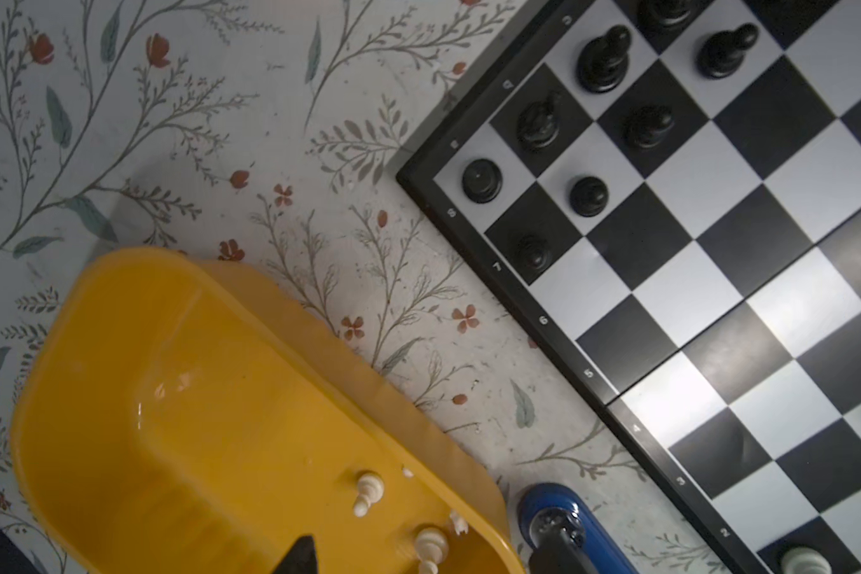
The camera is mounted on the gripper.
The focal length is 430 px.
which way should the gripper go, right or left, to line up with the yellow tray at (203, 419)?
Left

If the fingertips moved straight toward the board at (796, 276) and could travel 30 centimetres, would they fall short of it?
No

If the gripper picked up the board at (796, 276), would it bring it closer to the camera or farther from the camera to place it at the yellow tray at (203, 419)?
Farther

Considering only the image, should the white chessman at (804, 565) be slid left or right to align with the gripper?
Left

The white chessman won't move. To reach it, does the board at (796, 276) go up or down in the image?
Down

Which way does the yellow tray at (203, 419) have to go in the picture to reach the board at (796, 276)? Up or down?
Up

